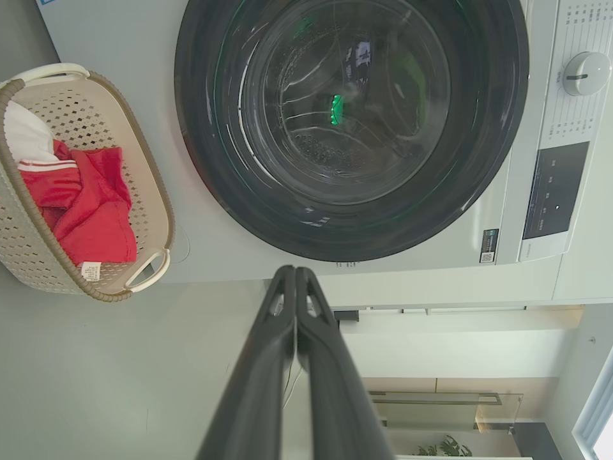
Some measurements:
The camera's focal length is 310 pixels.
farthest of point (466, 199) and point (80, 207): point (466, 199)
depth order the perforated drum near (331, 154) vs point (221, 257) - farther: point (221, 257)
distance camera to point (292, 231) (cm): 49
depth of point (195, 179) (cm): 51
range to point (419, 147) (cm): 46
point (550, 147) depth from viewpoint (cm): 49
